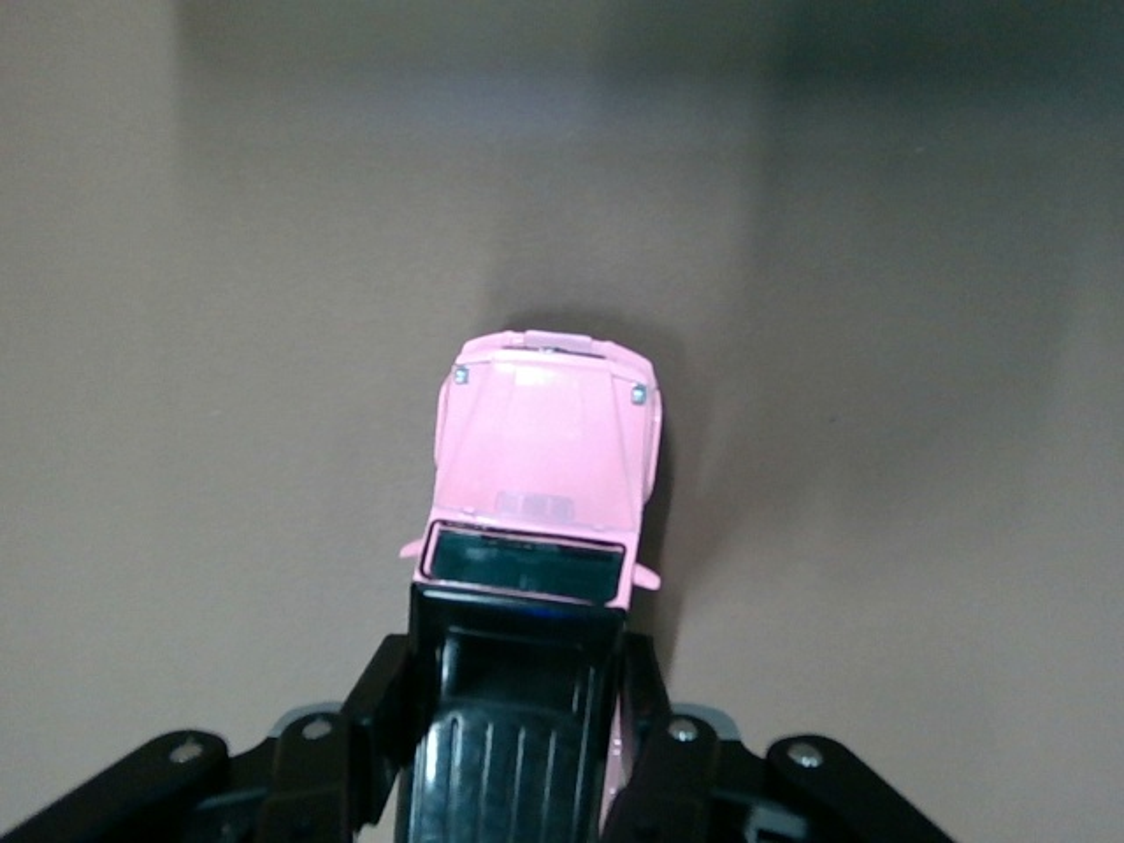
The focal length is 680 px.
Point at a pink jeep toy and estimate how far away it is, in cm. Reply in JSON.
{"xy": [548, 417], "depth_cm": 15.3}
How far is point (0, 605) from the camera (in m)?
0.225
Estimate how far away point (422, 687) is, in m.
0.142
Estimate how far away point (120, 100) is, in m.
0.188
